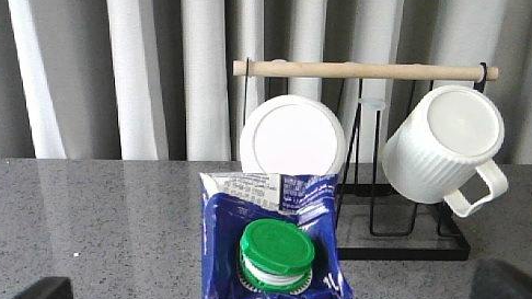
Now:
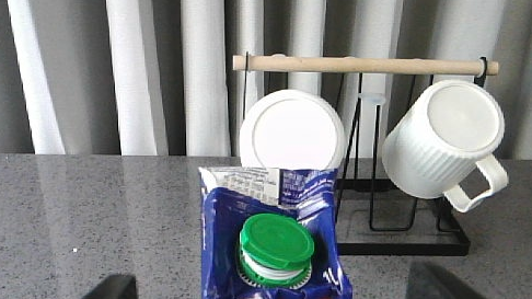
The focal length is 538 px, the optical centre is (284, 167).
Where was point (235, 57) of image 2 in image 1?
[236, 62]
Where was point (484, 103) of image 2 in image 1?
[484, 108]
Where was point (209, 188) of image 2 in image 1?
[210, 194]
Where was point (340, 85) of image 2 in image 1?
[341, 90]
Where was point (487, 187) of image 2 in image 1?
[487, 192]
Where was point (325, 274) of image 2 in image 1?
[326, 279]
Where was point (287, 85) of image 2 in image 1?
[287, 90]
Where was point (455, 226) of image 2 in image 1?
[456, 231]
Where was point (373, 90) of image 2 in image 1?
[374, 95]
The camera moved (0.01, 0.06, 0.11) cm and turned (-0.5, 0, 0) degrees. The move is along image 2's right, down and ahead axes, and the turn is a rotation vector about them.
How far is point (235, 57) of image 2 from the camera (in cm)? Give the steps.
Match in image 1: (236, 62)
Lens distortion: small
Without the rotation = (236, 62) rotated by (0.5, 0, 0) degrees = (236, 57)
Parallax in x = 236 - 235 = 1 px, too small to triangulate
Depth by eye ≈ 48.7 cm
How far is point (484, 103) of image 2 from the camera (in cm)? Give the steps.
Match in image 1: (484, 108)
Lens distortion: small
Without the rotation = (484, 108) rotated by (0.5, 0, 0) degrees = (484, 103)
Parallax in x = 484 - 484 = 0 px, too small to triangulate
Depth by eye ≈ 45.8 cm
